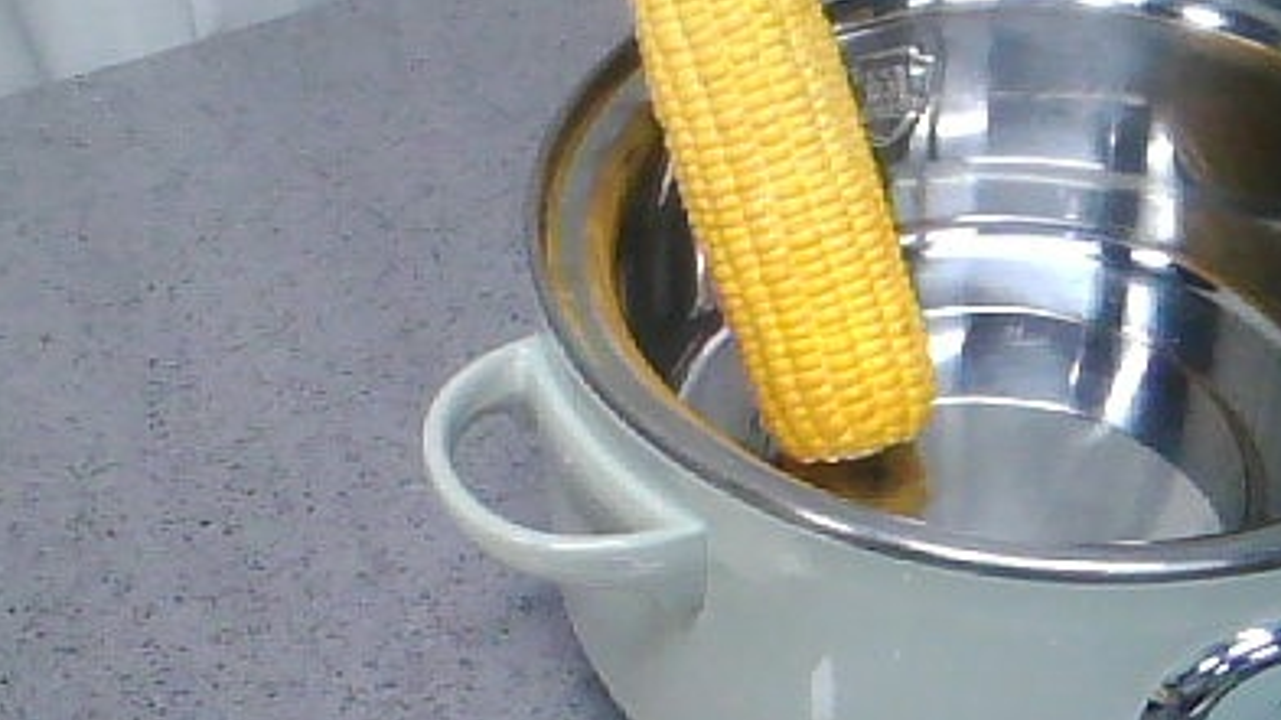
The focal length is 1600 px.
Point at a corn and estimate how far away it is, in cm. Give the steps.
Position in the image: (751, 89)
Endpoints: (680, 179), (860, 121)
Size in pixels = √((860 - 680)² + (179 - 121)²) = 189 px
Actual size ≈ 4.6 cm
Distance from the camera = focal length · actual size / size in pixels = 1600 · 4.6 / 189 = 38.9 cm
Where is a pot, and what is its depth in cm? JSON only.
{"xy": [1194, 581], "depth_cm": 28.9}
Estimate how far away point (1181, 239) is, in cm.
45.4
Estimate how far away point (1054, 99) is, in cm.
44.9
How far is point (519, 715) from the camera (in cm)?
42.3
